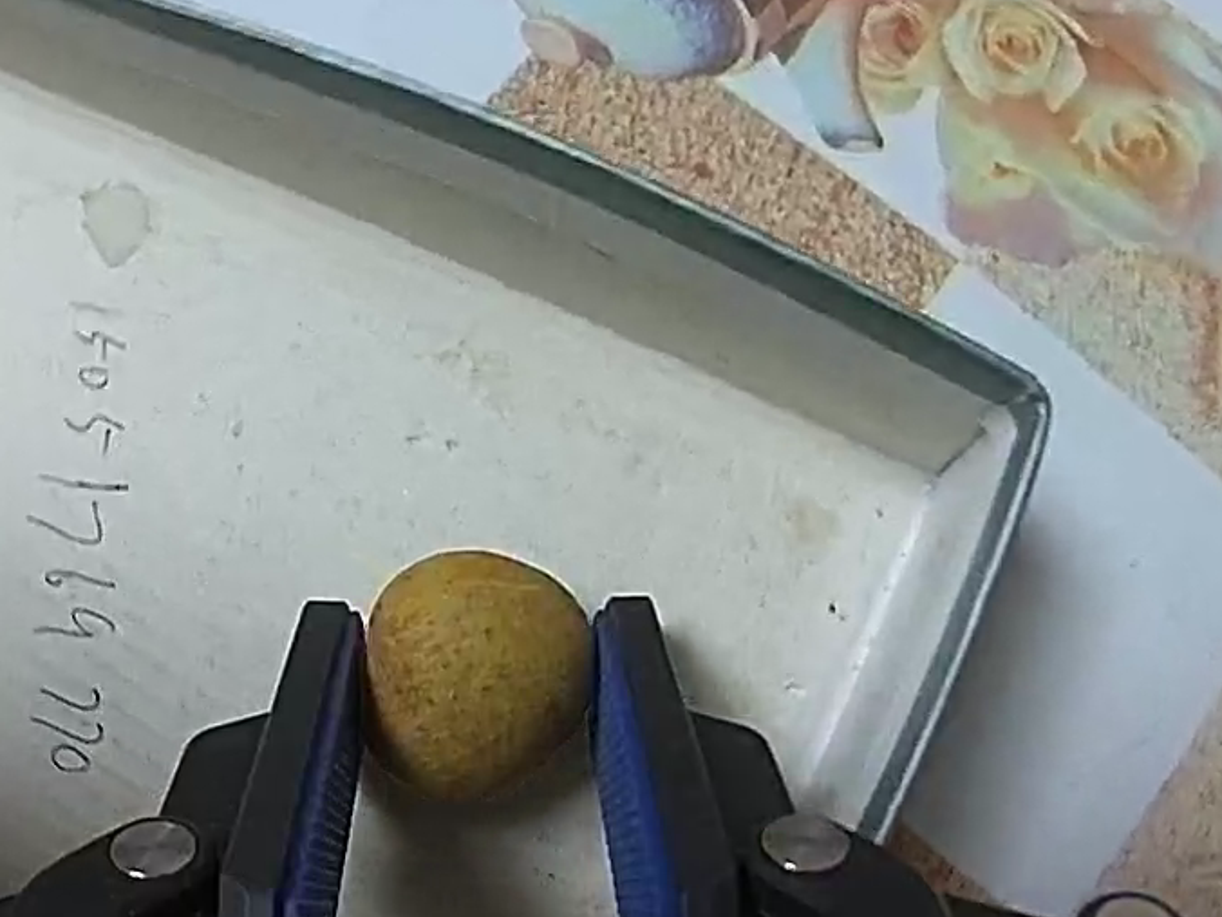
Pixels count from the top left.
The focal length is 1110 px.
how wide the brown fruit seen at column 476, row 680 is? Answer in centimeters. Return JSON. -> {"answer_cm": 2.2}
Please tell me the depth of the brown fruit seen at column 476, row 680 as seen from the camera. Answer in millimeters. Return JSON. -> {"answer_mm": 103}
